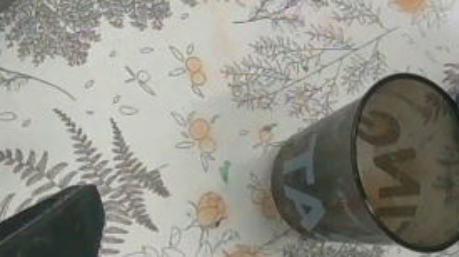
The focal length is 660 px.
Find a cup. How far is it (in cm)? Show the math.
Position in the image: (384, 171)
Edges: (367, 243), (388, 77)
Span in pixels = √((388 - 367)² + (243 - 77)²) = 167 px
Real span ≈ 8.1 cm
Distance from the camera = focal length · real span / span in pixels = 660 · 8.1 / 167 = 32.0 cm
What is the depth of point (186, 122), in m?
0.356
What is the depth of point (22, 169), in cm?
30.1
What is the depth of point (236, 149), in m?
0.371
